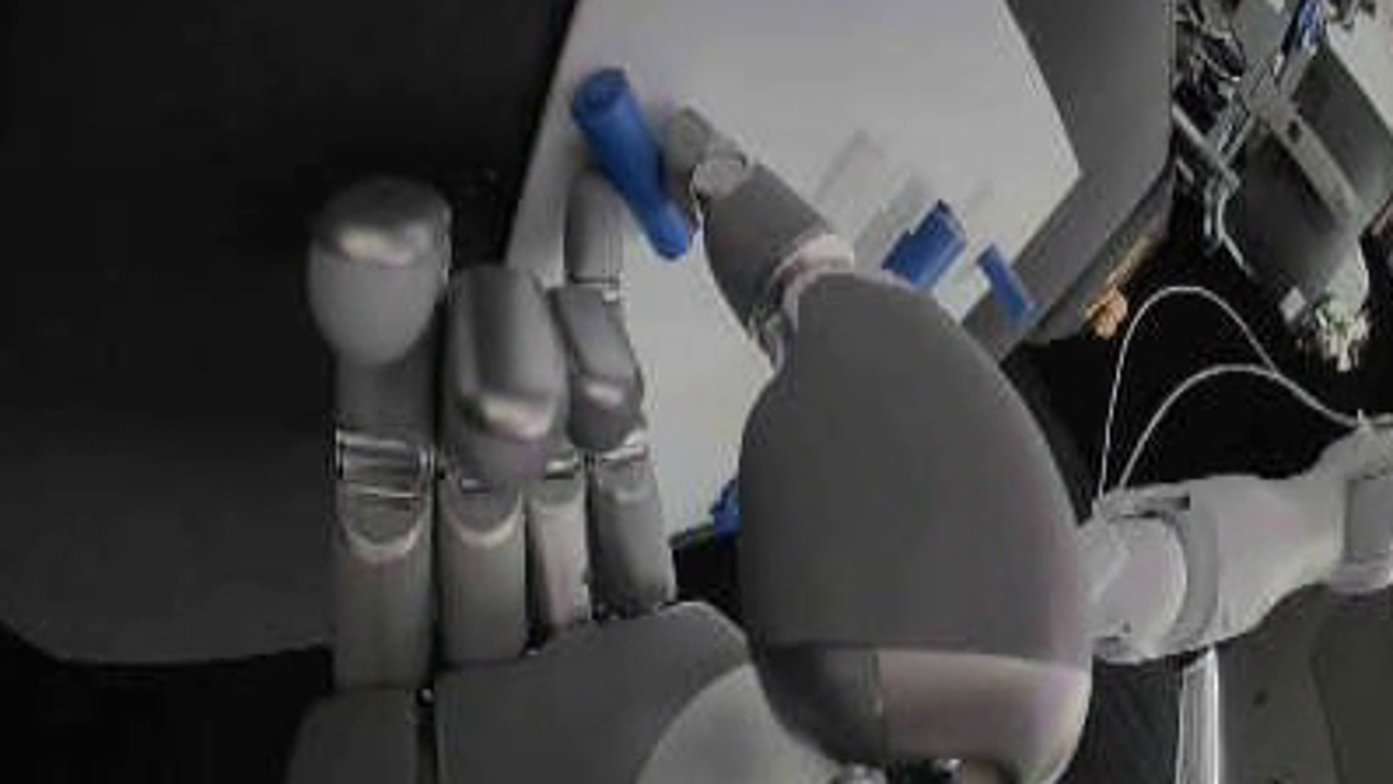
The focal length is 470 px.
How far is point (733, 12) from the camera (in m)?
0.107
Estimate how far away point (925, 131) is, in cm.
16.4
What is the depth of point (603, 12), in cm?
9.6
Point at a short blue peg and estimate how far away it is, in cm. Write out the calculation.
Location: (631, 162)
Endpoints: (589, 77), (678, 255)
Apparent size = √((678 - 589)² + (255 - 77)²) = 199 px
Actual size ≈ 4.8 cm
Distance = focal length · actual size / apparent size = 470 · 4.8 / 199 = 11.3 cm
